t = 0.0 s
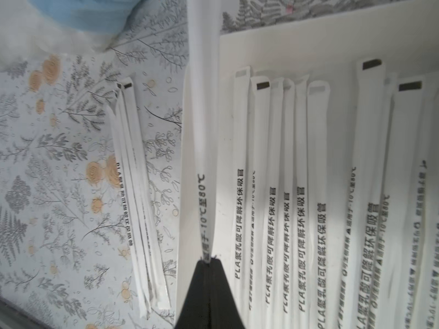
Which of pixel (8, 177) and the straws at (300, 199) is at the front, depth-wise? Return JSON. {"estimate": "straws at (300, 199)"}
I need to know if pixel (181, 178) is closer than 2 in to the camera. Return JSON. {"estimate": false}
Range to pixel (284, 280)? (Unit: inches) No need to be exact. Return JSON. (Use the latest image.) {"estimate_in": 6}
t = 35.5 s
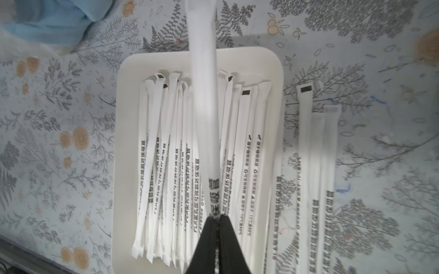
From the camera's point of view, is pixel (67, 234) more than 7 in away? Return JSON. {"estimate": true}
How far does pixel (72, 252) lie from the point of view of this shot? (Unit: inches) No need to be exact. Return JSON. {"estimate_in": 11}
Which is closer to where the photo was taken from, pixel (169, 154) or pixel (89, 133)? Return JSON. {"estimate": "pixel (169, 154)"}
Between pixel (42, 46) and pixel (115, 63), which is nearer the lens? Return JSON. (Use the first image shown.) {"estimate": "pixel (42, 46)"}
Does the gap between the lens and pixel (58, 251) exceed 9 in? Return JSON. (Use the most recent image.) {"estimate": true}
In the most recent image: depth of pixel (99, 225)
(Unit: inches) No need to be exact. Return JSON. {"estimate_in": 10}
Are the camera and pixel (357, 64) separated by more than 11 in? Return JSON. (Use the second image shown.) {"estimate": false}
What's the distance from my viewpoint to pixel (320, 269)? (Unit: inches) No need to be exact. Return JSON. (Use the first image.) {"estimate_in": 6}
